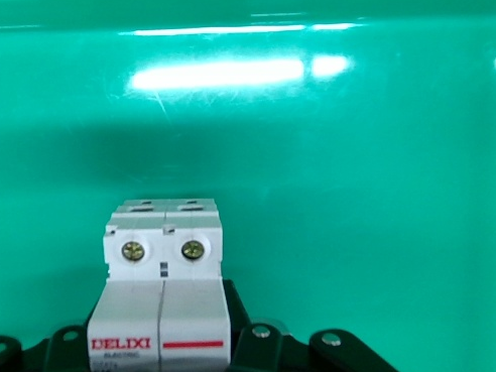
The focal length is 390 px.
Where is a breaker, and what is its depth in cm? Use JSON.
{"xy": [159, 323], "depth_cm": 10.6}
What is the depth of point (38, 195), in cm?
18.2
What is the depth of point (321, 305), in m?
0.187
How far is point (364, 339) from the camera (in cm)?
18.9
